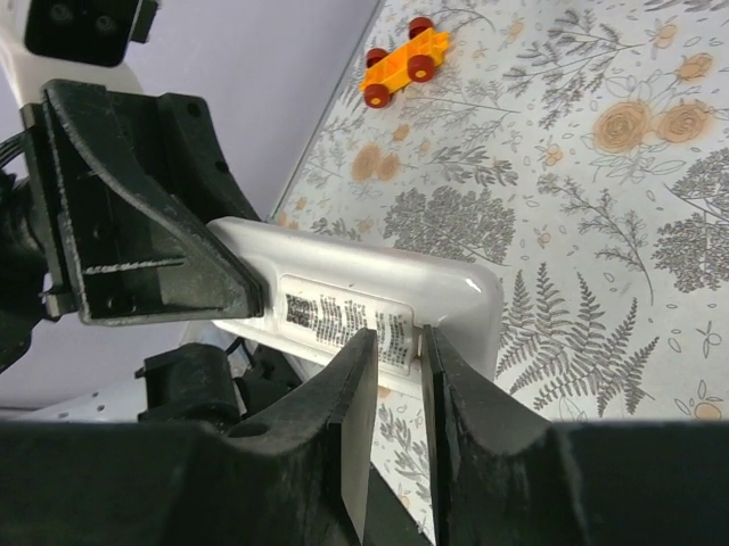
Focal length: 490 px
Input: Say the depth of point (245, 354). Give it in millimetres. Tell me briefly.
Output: Point (245, 354) appears at a camera distance of 612 millimetres.
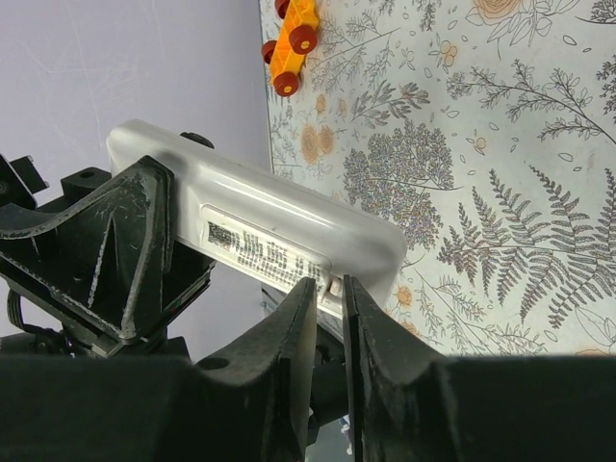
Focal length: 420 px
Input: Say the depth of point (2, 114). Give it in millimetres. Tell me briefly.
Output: Point (2, 114) appears at a camera distance of 535 millimetres.
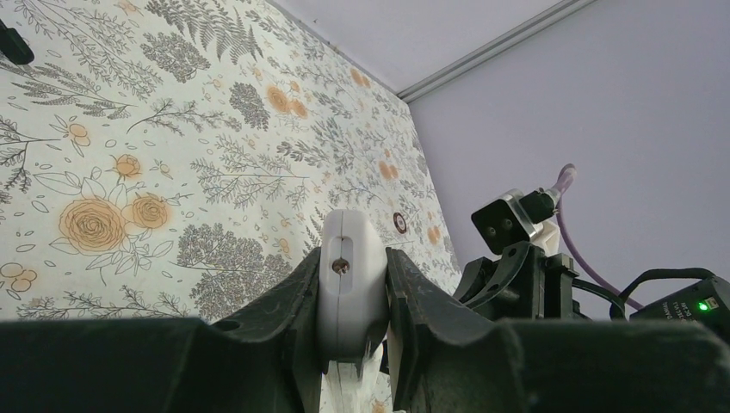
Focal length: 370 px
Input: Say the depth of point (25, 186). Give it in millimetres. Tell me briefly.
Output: Point (25, 186) appears at a camera distance of 227 millimetres.
